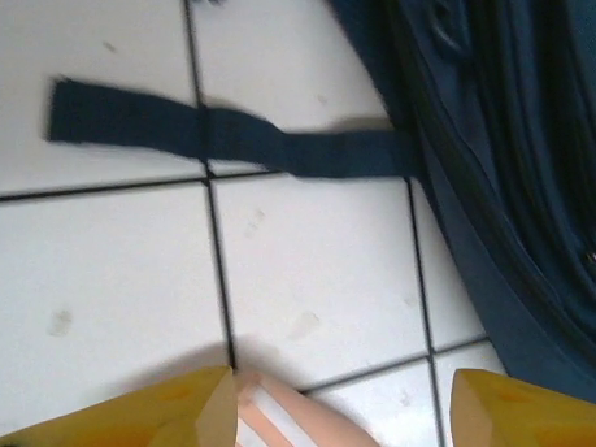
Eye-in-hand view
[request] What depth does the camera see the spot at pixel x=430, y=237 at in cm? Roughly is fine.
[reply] 26 cm
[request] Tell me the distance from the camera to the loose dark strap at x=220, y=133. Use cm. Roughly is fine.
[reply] 22 cm
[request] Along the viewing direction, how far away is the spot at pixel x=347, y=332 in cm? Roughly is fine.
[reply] 24 cm
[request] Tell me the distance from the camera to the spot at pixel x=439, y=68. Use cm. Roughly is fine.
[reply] 21 cm
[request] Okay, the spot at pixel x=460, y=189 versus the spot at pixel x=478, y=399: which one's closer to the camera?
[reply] The spot at pixel x=478, y=399
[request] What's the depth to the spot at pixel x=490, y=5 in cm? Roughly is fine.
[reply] 20 cm
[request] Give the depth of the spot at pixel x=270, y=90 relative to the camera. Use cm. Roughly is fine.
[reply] 23 cm
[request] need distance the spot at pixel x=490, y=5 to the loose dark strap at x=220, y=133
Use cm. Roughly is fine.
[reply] 12 cm
